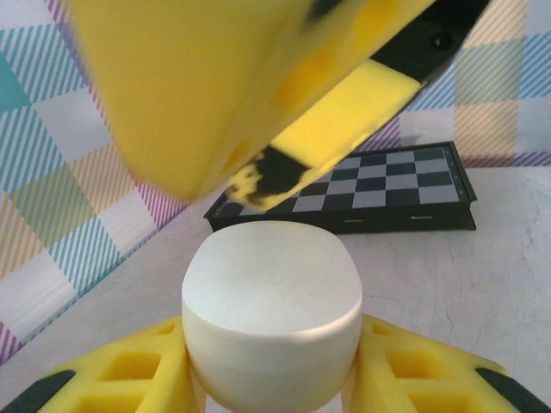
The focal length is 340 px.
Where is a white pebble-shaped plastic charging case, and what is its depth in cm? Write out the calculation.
Position in the image: (270, 317)
Edges: (182, 317), (360, 317)
Size in the image = 360 − 182 = 178 px
Real size ≈ 3.5 cm
Distance from the camera = focal length × real size / size in the image = 340 × 3.5 / 178 = 6.7 cm
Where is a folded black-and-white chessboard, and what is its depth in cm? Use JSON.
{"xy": [380, 194], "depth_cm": 43.5}
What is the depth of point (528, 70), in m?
0.489
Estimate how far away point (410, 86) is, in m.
0.101
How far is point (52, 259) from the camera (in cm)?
46.8
